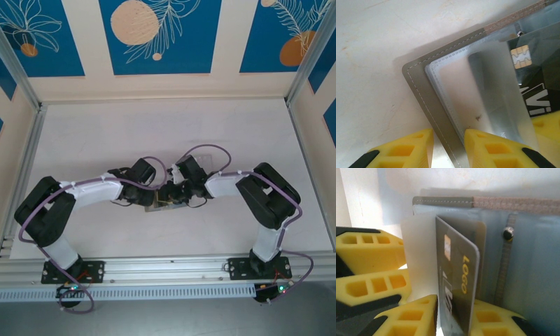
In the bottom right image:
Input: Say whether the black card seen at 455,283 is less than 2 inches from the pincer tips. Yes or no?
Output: Yes.
